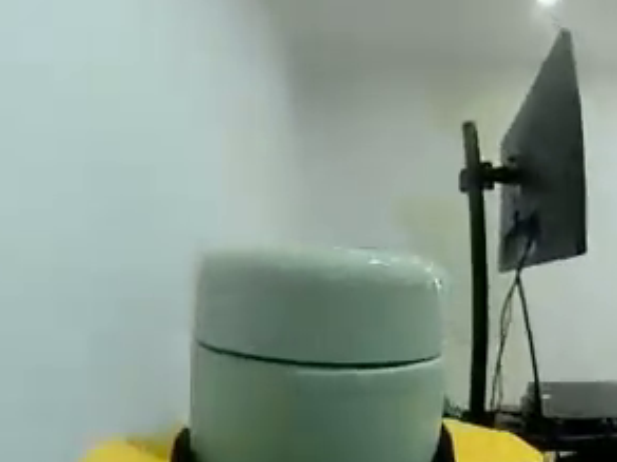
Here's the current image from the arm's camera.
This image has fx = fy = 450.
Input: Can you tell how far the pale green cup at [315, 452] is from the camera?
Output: 0.077 metres, roughly.
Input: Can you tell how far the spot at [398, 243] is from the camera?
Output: 2.451 metres, roughly.
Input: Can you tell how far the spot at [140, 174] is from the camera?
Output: 0.919 metres, roughly.
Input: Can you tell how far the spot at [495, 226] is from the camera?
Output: 2.308 metres, roughly.
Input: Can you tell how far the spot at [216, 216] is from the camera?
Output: 1.329 metres, roughly.
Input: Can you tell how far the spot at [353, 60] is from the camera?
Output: 2.461 metres, roughly.
